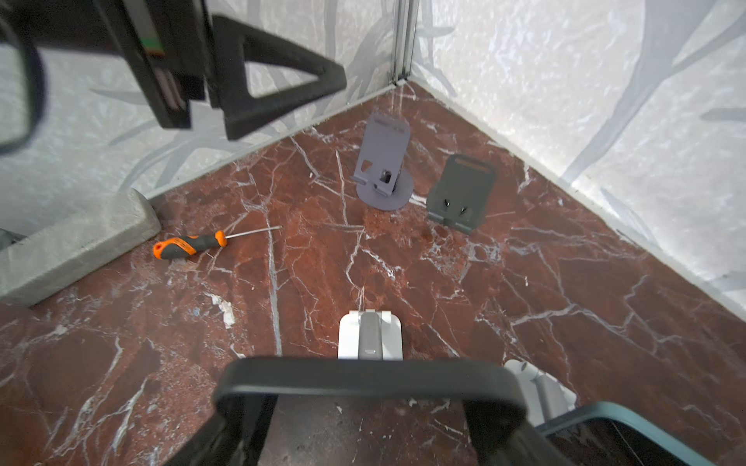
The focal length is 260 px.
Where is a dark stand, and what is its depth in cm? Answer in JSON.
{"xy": [460, 193], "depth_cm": 32.1}
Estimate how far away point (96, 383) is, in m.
0.266
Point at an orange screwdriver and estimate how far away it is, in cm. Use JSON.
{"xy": [187, 246], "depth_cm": 32.3}
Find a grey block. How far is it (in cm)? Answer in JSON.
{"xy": [76, 246], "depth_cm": 30.8}
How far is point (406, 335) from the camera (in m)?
0.285
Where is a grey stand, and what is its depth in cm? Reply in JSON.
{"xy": [384, 169], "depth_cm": 33.6}
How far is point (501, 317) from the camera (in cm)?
29.4
